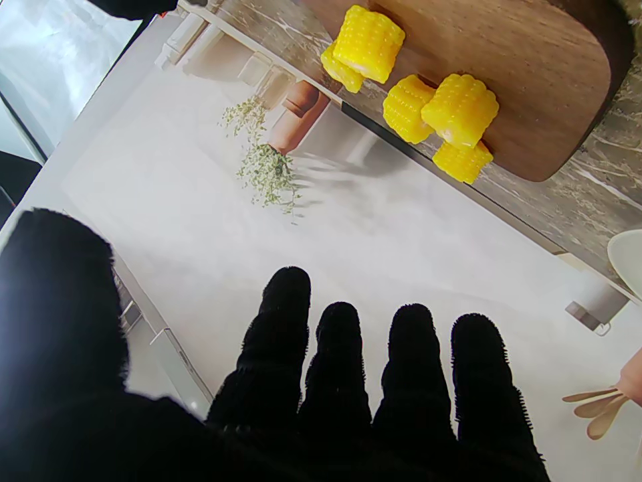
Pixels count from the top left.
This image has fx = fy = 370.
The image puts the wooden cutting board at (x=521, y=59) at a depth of 0.196 metres.
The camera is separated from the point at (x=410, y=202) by 0.669 metres.
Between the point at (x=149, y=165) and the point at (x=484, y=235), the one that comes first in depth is the point at (x=484, y=235).
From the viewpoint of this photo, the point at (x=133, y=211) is 0.914 metres away.
